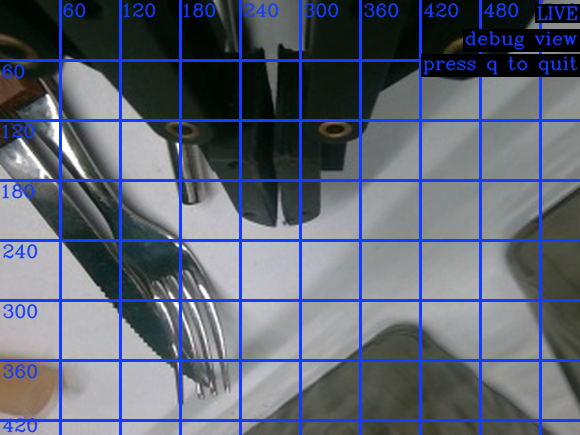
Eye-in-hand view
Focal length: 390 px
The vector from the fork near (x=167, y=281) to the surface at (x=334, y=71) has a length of 10 centimeters.
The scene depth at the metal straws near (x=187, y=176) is 12 centimeters.
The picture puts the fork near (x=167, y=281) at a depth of 14 centimeters.
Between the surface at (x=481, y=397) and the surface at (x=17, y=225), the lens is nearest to the surface at (x=481, y=397).
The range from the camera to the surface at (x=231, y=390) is 16 centimeters.
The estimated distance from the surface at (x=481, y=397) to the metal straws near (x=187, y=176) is 12 centimeters.
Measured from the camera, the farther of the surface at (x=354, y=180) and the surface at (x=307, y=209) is the surface at (x=354, y=180).
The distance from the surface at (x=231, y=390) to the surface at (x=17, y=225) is 10 centimeters.
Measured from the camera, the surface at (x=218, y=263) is 13 centimeters away.
